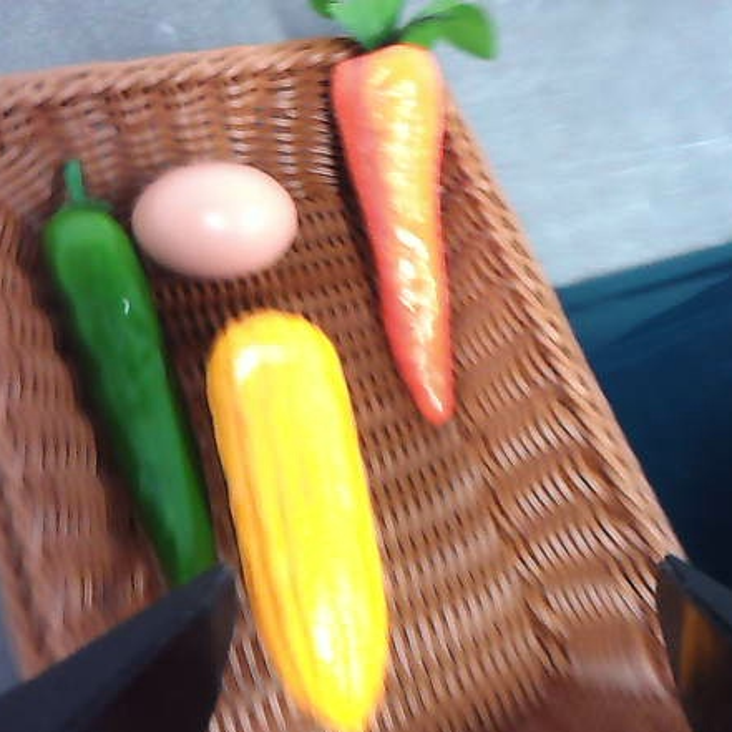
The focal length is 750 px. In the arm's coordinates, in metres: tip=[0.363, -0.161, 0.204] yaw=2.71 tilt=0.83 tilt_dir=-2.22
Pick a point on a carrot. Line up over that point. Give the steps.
Carrot: at (399, 200)
Going straight down, the gripper lands at: (362, 667)
Error right in the image ≈ 0.004 m
Error up in the image ≈ 0.167 m
Image right, in the arm's axes = (cos(yaw), sin(yaw)) = (cos(2.71), sin(2.71)) = (-0.908, 0.418)
Image up, in the arm's axes = (-sin(yaw), cos(yaw)) = (-0.418, -0.908)
Move = error right * image right + error up * image up = 0.004 * (-0.908, 0.418) + 0.167 * (-0.418, -0.908) = (-0.073, -0.150) m
Target = tip + move = (0.363, -0.161) + (-0.073, -0.150) = (0.290, -0.311) m
Length of the move = sqrt((-0.073)^2 + (-0.150)^2) = 0.167 m
Lined up to begin with (within 0.02 m)? 0.167 >= 0.02, so no
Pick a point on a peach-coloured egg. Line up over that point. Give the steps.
Peach-coloured egg: at (216, 218)
Going straight down, the gripper lands at: (362, 667)
Error right in the image ≈ -0.063 m
Error up in the image ≈ 0.155 m
Image right, in the arm's axes = (cos(yaw), sin(yaw)) = (cos(2.71), sin(2.71)) = (-0.908, 0.418)
Image up, in the arm's axes = (-sin(yaw), cos(yaw)) = (-0.418, -0.908)
Move = error right * image right + error up * image up = -0.063 * (-0.908, 0.418) + 0.155 * (-0.418, -0.908) = (-0.008, -0.167) m
Target = tip + move = (0.363, -0.161) + (-0.008, -0.167) = (0.355, -0.328) m
Length of the move = sqrt((-0.008)^2 + (-0.167)^2) = 0.167 m
Lined up to begin with (within 0.02 m)? 0.167 >= 0.02, so no
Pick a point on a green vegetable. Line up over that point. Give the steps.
Green vegetable: at (130, 390)
Going straight down, the gripper lands at: (362, 667)
Error right in the image ≈ -0.083 m
Error up in the image ≈ 0.089 m
Image right, in the arm's axes = (cos(yaw), sin(yaw)) = (cos(2.71), sin(2.71)) = (-0.908, 0.418)
Image up, in the arm's axes = (-sin(yaw), cos(yaw)) = (-0.418, -0.908)
Move = error right * image right + error up * image up = -0.083 * (-0.908, 0.418) + 0.089 * (-0.418, -0.908) = (0.038, -0.116) m
Target = tip + move = (0.363, -0.161) + (0.038, -0.116) = (0.401, -0.277) m
Length of the move = sqrt(0.038^2 + (-0.116)^2) = 0.122 m
Lined up to begin with (within 0.02 m)? 0.122 >= 0.02, so no
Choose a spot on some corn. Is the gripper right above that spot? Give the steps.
Corn: at (299, 507)
Going straight down, the gripper lands at: (362, 667)
Error right in the image ≈ -0.024 m
Error up in the image ≈ 0.046 m
Image right, in the arm's axes = (cos(yaw), sin(yaw)) = (cos(2.71), sin(2.71)) = (-0.908, 0.418)
Image up, in the arm's axes = (-sin(yaw), cos(yaw)) = (-0.418, -0.908)
Move = error right * image right + error up * image up = -0.024 * (-0.908, 0.418) + 0.046 * (-0.418, -0.908) = (0.003, -0.052) m
Target = tip + move = (0.363, -0.161) + (0.003, -0.052) = (0.366, -0.213) m
Length of the move = sqrt(0.003^2 + (-0.052)^2) = 0.052 m
Lined up (within 0.02 m)? 0.052 >= 0.02, so no
